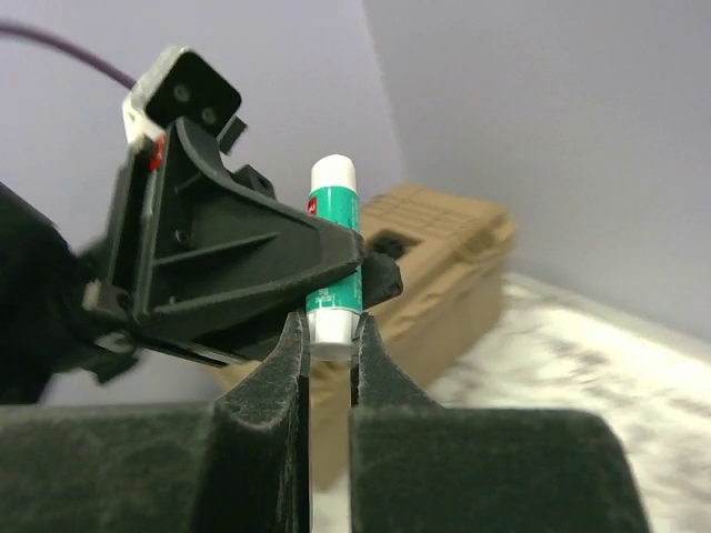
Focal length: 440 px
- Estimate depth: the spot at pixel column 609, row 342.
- roughly 64.0 cm
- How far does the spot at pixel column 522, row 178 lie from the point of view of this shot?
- roughly 68.8 cm
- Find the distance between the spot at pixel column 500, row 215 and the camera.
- roughly 60.8 cm
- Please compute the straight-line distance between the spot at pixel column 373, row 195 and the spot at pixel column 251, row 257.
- roughly 73.7 cm
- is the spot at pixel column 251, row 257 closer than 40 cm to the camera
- yes
